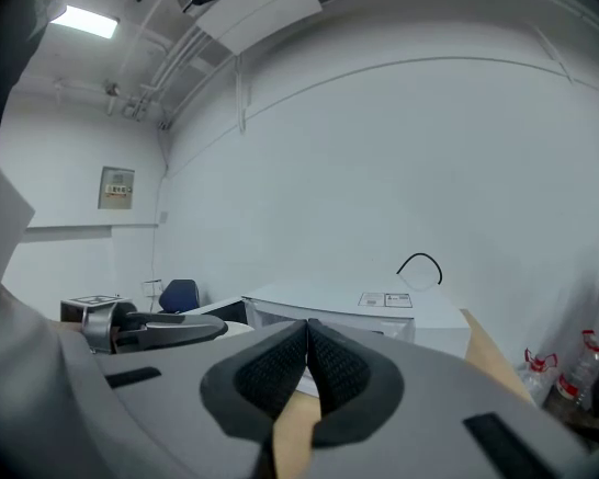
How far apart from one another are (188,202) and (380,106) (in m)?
1.817

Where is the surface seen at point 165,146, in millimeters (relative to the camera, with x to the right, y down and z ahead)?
(-1973, -1334, 1849)

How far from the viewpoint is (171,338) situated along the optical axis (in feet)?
0.364

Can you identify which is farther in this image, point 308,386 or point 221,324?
point 308,386

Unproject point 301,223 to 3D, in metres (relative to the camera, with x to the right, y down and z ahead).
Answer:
(0.008, -0.089, 0.892)

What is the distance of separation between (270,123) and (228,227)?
80.2 cm

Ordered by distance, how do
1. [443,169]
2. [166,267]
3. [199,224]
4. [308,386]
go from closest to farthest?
[308,386] → [443,169] → [199,224] → [166,267]

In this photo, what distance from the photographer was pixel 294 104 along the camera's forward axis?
890 mm

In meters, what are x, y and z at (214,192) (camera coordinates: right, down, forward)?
(-0.715, -0.391, 1.282)

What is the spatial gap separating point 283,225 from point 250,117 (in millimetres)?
910

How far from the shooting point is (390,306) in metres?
0.233

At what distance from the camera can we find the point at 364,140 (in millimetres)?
701

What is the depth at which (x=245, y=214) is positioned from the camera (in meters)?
1.102

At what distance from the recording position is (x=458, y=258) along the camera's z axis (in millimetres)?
526

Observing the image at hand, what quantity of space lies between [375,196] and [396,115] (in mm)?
434

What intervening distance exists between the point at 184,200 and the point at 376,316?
198.6 centimetres

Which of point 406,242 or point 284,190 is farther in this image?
point 284,190

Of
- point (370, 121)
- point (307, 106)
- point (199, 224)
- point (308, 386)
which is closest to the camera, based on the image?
point (308, 386)

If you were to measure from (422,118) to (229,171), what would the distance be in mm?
1283

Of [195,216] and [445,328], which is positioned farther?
[195,216]

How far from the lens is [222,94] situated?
1.283 metres

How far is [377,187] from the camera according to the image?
2.256 ft

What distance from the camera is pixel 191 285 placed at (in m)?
1.291
